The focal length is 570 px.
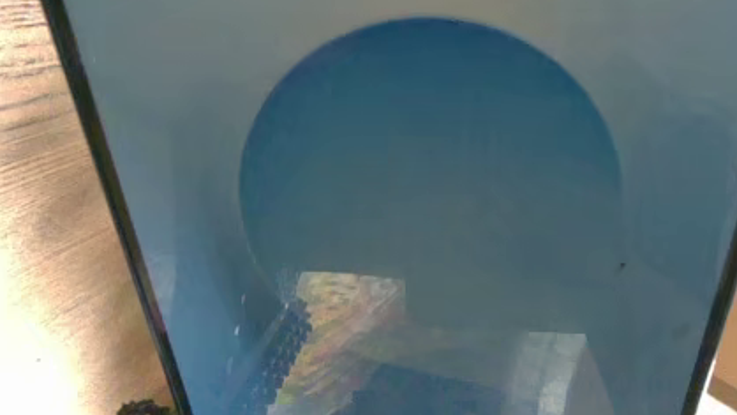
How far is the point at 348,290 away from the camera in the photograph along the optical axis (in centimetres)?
7.4

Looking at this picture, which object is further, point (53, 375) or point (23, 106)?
point (53, 375)

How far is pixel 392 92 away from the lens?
0.06 m

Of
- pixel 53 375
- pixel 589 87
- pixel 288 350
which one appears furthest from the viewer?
pixel 53 375

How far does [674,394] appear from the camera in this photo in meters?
0.07

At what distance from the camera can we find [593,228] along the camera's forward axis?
0.214ft

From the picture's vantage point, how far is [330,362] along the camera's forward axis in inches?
3.13

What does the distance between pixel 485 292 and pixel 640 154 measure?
0.03 m

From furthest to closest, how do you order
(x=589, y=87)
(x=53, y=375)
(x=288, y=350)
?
(x=53, y=375)
(x=288, y=350)
(x=589, y=87)

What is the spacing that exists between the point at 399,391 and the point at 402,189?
3.1 centimetres

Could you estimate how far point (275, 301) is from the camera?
0.250 feet

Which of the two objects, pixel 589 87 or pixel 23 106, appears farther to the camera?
pixel 23 106

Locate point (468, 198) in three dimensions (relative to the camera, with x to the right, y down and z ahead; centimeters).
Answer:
(1.2, -0.1, 6.6)

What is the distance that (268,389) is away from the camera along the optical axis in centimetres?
8.3

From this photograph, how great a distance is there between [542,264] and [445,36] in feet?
0.10

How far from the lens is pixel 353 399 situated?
8.2 centimetres

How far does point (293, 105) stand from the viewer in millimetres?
65

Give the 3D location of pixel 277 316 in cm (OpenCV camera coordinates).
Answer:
(-1.2, 1.5, 7.7)

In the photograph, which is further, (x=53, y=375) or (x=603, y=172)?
(x=53, y=375)

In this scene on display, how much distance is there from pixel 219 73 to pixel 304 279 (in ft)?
0.09

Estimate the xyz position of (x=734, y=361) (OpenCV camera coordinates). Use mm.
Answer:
(563, 236, 802)

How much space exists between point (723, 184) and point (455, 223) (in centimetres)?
3.1
